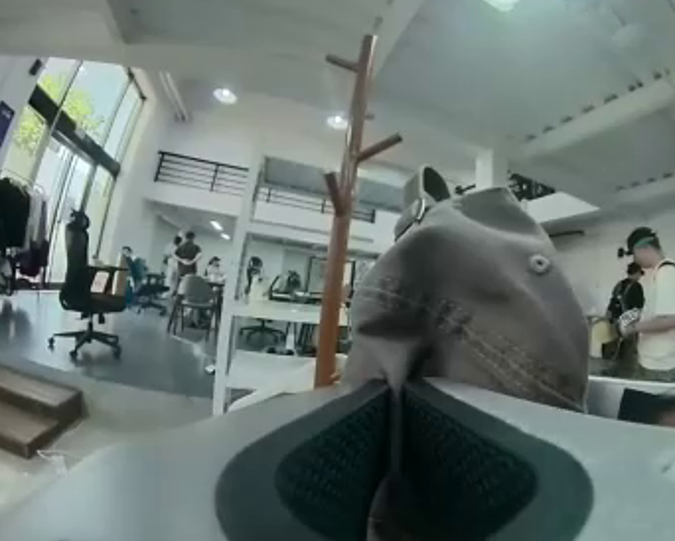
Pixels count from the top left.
Q: Estimate depth: point (638, 52). A rough figure will do.
A: about 1003 mm
Q: Of the two, the pegged pole located at (342, 214) and the cap located at (466, 303), which one is farther back?
A: the pegged pole
Q: Estimate depth: point (399, 89). A rough figure will do.
A: about 2176 mm
Q: What's the distance between the pegged pole located at (342, 214) and point (399, 89)? A rough figure will do.
A: about 2243 mm
Q: Along the viewing direction, how far away is point (259, 54)? A rough figure will do.
A: about 1988 mm
Q: how far away is point (583, 26) from the camera in this shot
A rough figure will do.
A: about 1036 mm
Q: Determine the distance from the cap located at (466, 303) to point (472, 269). A rough figure will do.
A: about 14 mm
